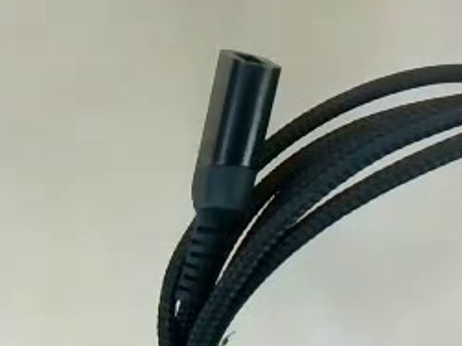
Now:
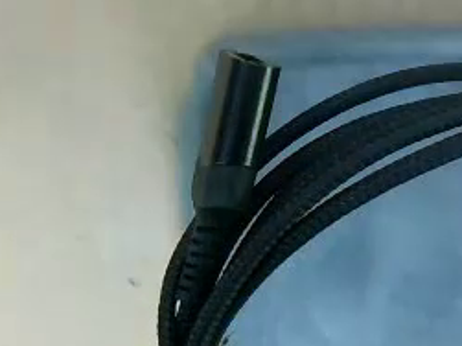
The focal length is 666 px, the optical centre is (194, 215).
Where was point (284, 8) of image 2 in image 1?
out of view
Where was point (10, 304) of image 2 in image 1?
out of view
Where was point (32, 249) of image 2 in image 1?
out of view
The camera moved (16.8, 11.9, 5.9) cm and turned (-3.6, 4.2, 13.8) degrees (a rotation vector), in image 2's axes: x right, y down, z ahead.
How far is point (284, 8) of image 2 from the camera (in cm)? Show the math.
In image 1: out of view, so can't triangulate
Estimated depth ≈ 30.4 cm
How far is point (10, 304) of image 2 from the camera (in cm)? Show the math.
In image 1: out of view, so can't triangulate
Estimated depth ≈ 35.8 cm
